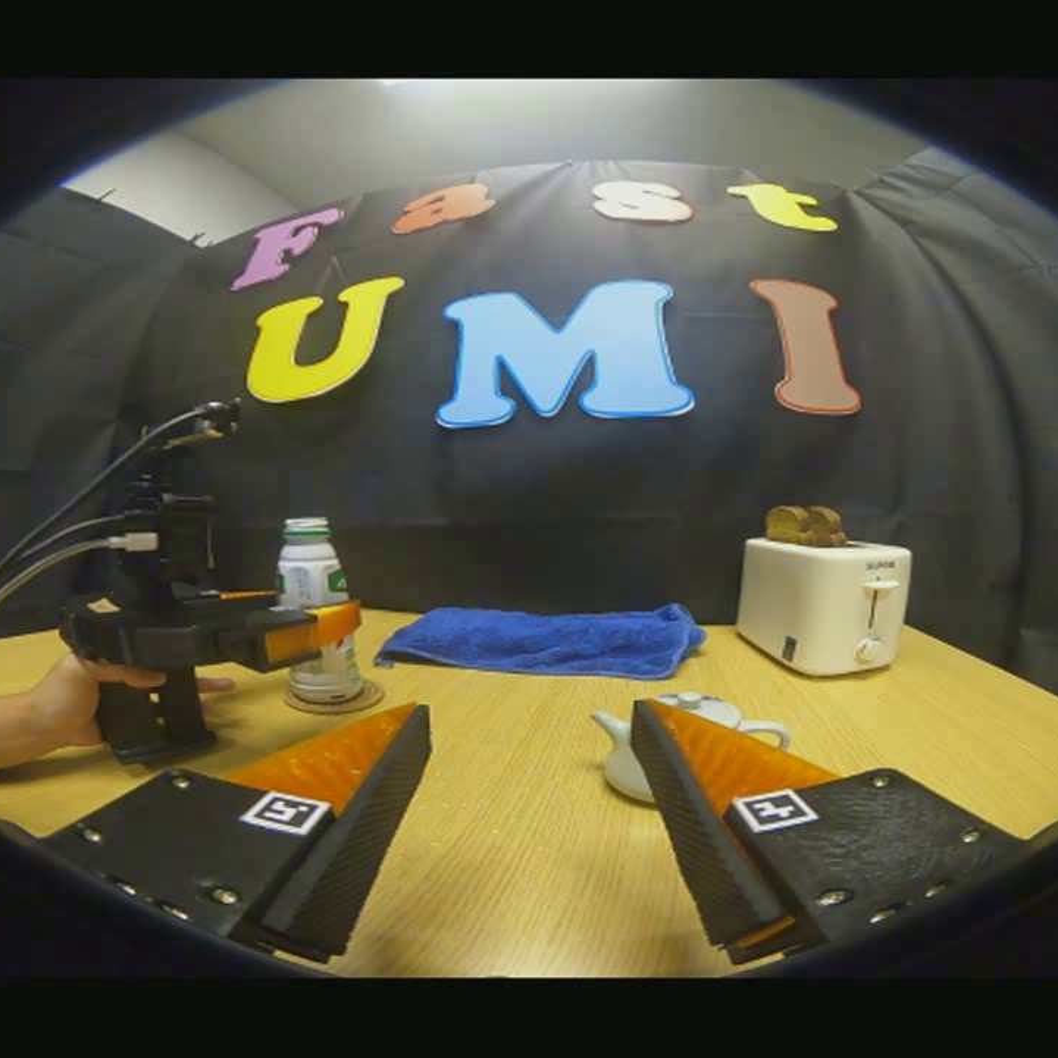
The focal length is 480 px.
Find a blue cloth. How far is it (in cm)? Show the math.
Pixel: (576, 644)
Edges: (382, 647), (702, 641)
Span in pixels = sqrt((702 - 382)^2 + (647 - 641)^2) = 320 px
Real span ≈ 35.2 cm
Distance = focal length * real span / span in pixels = 480 * 35.2 / 320 = 52.8 cm
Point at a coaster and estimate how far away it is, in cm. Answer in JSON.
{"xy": [366, 700], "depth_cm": 39.9}
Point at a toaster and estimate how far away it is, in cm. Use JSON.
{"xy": [825, 592], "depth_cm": 36.4}
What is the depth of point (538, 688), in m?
0.435
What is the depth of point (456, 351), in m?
0.642
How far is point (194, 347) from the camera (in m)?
0.752
